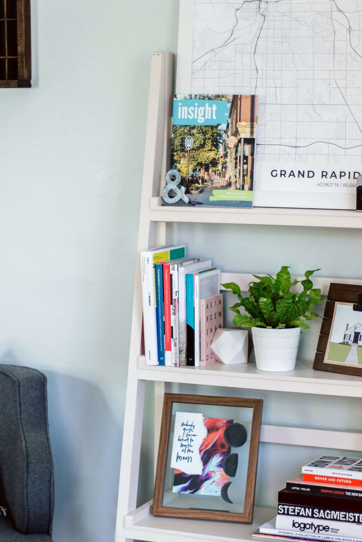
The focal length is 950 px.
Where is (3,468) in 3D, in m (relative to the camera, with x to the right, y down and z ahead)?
(-0.44, 0.49, 2.36)

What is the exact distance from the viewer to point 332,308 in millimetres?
2225

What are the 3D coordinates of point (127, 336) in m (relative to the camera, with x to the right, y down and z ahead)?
(-0.14, 0.17, 2.51)

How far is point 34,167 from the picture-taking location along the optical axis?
101 inches

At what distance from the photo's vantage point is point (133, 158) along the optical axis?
2.47m

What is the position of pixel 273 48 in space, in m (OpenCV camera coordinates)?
(0.22, -0.53, 2.28)

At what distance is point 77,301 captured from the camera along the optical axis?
255 centimetres

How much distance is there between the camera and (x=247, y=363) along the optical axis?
226 cm

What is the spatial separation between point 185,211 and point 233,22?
48 centimetres

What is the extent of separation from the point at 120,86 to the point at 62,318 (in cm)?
63

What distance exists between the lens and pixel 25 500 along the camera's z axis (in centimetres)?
218

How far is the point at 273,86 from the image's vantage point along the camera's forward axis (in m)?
2.28

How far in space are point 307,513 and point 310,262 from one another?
0.62 metres

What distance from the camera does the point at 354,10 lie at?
222 cm

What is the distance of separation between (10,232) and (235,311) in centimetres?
71

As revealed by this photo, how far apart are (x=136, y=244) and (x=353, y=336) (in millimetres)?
639

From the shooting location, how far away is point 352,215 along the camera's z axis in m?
2.09

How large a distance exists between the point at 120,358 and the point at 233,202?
1.84ft
